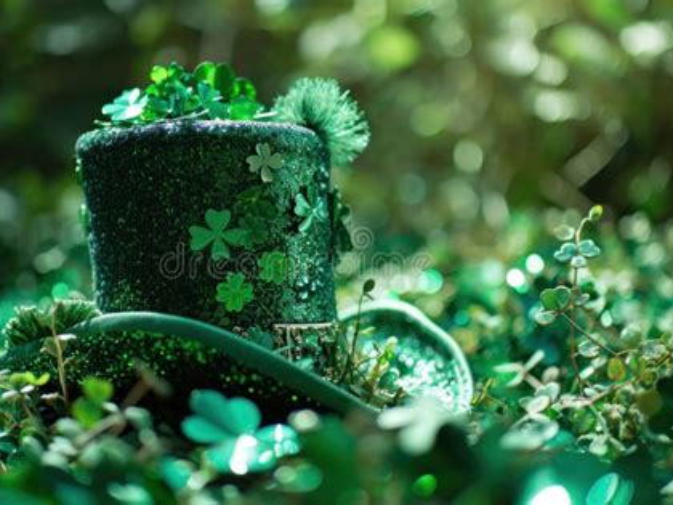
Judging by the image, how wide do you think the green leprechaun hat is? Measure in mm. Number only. 187
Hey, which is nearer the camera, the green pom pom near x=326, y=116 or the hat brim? hat brim
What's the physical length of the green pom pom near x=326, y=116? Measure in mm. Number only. 42
